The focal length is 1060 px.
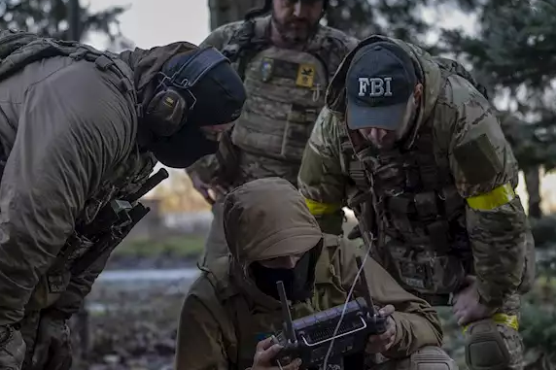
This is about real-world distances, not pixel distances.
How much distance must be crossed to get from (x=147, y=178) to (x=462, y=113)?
1110 millimetres

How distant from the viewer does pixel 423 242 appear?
13.6 ft

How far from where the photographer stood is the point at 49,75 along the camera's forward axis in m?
2.94

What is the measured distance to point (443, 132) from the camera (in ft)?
12.1

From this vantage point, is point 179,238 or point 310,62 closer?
point 310,62

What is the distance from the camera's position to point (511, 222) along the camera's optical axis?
3.71 metres

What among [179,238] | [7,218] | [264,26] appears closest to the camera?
[7,218]

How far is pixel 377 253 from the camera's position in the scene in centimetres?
427

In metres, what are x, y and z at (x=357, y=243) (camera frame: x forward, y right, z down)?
(4.34, 0.32, 0.24)

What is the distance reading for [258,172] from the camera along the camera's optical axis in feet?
16.5

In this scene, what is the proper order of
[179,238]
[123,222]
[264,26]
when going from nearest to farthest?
[123,222] → [264,26] → [179,238]

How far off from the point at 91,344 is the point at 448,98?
188 inches

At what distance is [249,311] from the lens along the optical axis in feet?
11.4

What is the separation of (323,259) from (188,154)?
0.65 metres

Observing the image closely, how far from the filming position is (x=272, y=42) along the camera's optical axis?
494cm

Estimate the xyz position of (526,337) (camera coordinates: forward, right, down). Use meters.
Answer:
(5.49, 1.27, 0.78)

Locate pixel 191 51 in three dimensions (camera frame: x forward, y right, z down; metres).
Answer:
(3.19, -0.26, -0.39)

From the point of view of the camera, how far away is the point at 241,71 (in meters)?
5.00

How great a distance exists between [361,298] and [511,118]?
2.83m

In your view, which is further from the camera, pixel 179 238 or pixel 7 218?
pixel 179 238

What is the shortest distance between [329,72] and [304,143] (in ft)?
1.13

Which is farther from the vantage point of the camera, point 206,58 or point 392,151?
point 392,151

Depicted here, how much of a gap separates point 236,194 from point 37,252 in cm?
79
